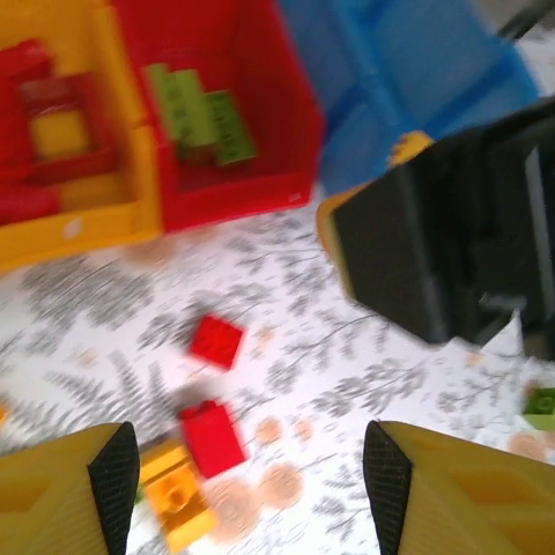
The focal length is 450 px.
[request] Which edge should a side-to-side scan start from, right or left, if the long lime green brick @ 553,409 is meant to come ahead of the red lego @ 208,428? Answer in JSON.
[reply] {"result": "right"}
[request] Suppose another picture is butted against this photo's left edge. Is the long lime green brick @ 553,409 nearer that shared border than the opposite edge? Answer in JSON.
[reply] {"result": "no"}
